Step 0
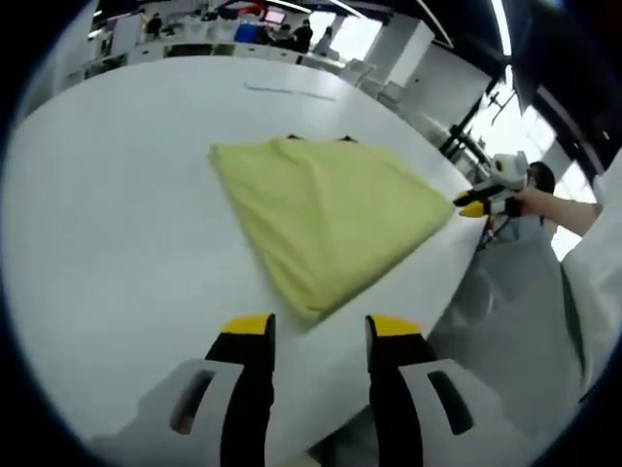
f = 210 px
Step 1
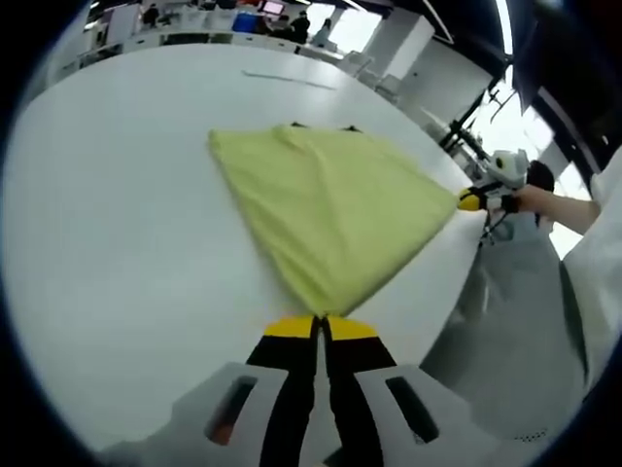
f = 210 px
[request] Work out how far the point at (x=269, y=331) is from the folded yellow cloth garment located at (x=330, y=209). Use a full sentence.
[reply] Going straight from the point at (x=269, y=331) to the folded yellow cloth garment located at (x=330, y=209) covers 119 millimetres.
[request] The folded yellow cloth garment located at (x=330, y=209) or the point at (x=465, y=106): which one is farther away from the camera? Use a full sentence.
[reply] For the folded yellow cloth garment located at (x=330, y=209) versus the point at (x=465, y=106), the deeper object is the point at (x=465, y=106).
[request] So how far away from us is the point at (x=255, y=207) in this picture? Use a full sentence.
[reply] The distance between the camera and the point at (x=255, y=207) comes out to 153 millimetres.
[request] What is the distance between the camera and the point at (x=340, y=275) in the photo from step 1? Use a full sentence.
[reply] The point at (x=340, y=275) in the photo from step 1 has a depth from the camera of 143 millimetres.
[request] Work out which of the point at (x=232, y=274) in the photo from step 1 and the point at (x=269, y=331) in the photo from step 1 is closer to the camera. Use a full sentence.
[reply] Of the point at (x=232, y=274) in the photo from step 1 and the point at (x=269, y=331) in the photo from step 1, the camera is closer to the point at (x=269, y=331) in the photo from step 1.
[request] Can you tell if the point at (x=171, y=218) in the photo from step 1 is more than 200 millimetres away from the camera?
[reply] No.
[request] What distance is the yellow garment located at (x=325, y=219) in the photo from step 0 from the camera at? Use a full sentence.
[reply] The depth of the yellow garment located at (x=325, y=219) in the photo from step 0 is 195 millimetres.
